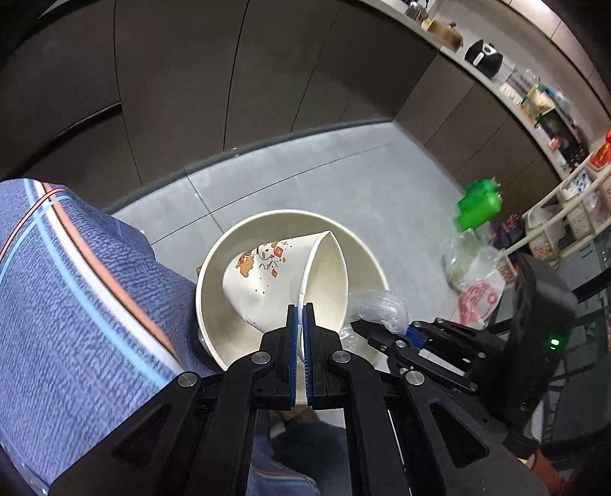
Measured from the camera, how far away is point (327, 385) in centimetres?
7.5

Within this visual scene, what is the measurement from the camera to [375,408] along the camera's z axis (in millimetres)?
57

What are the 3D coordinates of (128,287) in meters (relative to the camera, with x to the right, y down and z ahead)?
(-0.084, 0.015, 0.092)

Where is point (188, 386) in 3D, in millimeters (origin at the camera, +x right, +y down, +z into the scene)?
(-36, 42, 61)

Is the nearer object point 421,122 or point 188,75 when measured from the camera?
point 188,75

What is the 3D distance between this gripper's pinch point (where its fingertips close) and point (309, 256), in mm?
39

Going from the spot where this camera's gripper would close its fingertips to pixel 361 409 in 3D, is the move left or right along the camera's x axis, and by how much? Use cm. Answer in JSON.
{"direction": "right", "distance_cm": 1.8}

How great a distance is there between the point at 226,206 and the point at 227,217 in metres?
0.048

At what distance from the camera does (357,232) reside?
90.6 cm

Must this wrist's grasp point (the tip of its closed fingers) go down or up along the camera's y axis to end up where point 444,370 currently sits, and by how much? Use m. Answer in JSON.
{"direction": "down", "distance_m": 0.036}

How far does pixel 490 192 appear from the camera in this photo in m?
0.938

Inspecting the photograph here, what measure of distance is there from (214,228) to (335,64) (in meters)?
0.804

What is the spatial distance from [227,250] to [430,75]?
1.723 meters

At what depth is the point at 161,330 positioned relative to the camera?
9.2 centimetres

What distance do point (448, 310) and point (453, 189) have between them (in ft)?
3.103

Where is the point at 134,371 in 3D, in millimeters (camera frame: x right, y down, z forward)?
(-70, 49, 73)

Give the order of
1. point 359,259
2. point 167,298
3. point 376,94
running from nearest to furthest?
1. point 167,298
2. point 359,259
3. point 376,94

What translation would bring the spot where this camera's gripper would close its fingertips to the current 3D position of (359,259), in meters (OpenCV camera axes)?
(0.068, -0.032, 0.133)

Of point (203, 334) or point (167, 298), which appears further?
point (203, 334)

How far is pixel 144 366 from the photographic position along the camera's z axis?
0.075 meters

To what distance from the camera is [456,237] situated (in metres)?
1.076

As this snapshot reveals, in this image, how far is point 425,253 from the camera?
98.4cm

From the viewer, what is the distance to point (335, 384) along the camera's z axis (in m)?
0.076

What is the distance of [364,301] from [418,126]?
1.716 meters

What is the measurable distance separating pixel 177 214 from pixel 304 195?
0.485 meters

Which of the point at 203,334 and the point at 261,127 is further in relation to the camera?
the point at 261,127

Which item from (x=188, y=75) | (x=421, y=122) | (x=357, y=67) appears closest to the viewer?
(x=188, y=75)
